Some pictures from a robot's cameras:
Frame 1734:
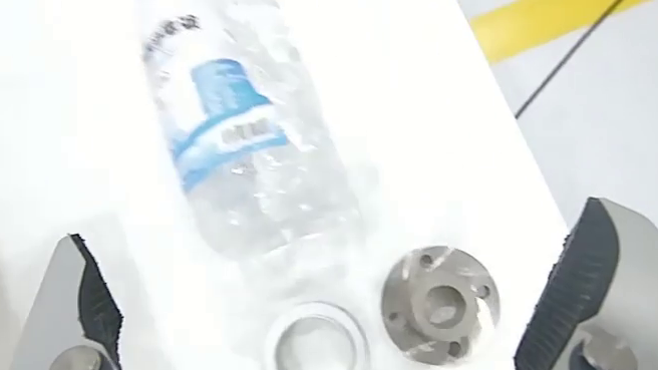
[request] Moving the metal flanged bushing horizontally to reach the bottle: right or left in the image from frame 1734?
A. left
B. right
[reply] A. left
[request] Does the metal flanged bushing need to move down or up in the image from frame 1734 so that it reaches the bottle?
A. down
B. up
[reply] B. up
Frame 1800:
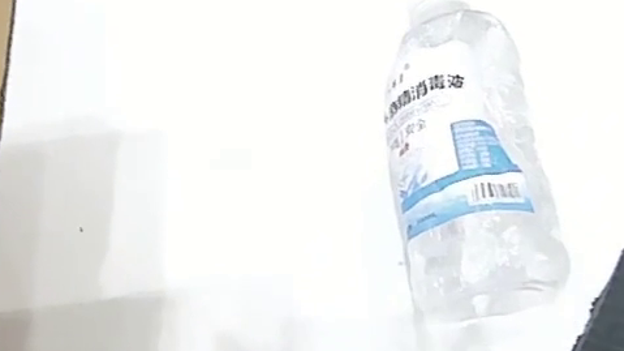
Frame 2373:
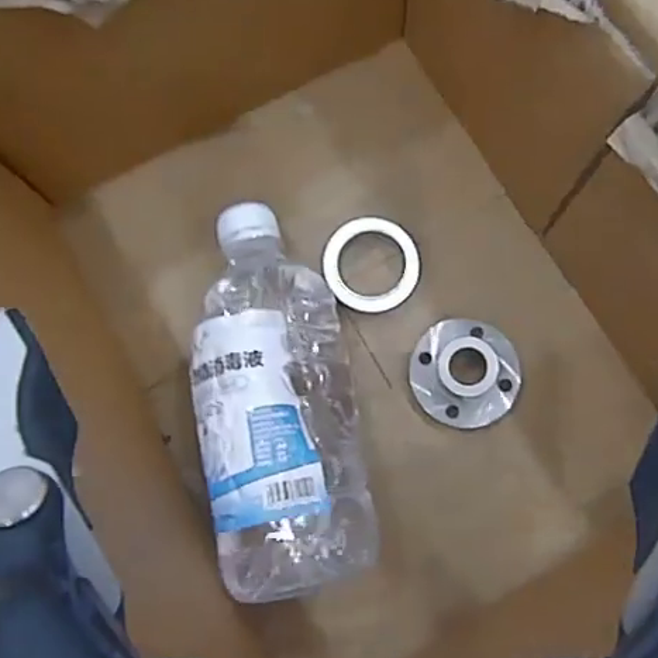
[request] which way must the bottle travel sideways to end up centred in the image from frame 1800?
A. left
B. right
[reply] A. left
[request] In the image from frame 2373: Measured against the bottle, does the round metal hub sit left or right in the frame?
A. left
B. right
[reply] B. right
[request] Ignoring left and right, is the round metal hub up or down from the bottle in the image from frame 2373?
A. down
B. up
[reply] B. up
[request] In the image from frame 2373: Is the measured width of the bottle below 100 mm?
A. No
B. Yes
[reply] B. Yes
